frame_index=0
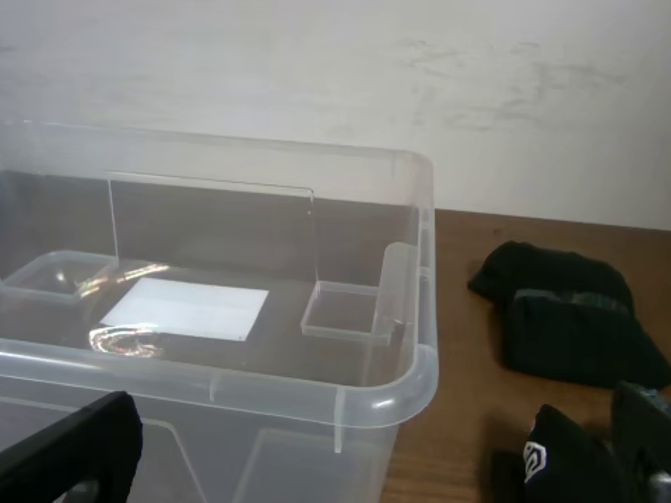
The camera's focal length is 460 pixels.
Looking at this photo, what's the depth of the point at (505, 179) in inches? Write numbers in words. twenty-three inches
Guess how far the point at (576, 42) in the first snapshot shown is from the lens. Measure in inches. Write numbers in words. twenty inches
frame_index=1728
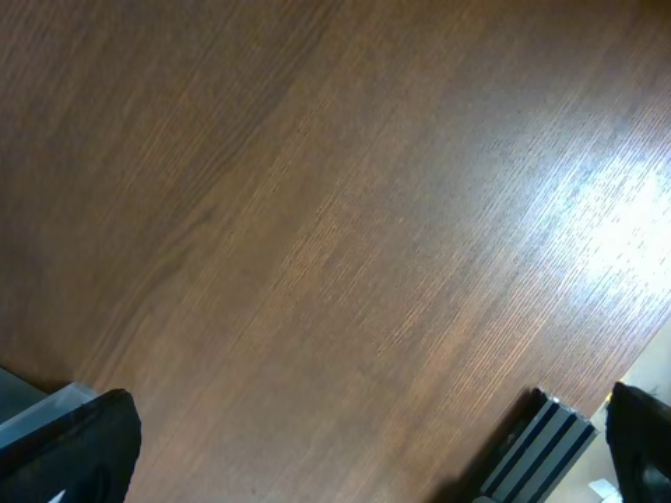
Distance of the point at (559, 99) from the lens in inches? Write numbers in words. fourteen inches
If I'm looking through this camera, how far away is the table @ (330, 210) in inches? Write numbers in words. fifteen inches
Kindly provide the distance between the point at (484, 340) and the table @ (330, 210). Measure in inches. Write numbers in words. seven inches
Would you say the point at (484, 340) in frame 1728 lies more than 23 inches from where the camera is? no
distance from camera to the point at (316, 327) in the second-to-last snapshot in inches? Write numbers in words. fifteen inches
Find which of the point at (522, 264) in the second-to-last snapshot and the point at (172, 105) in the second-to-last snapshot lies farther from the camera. the point at (172, 105) in the second-to-last snapshot
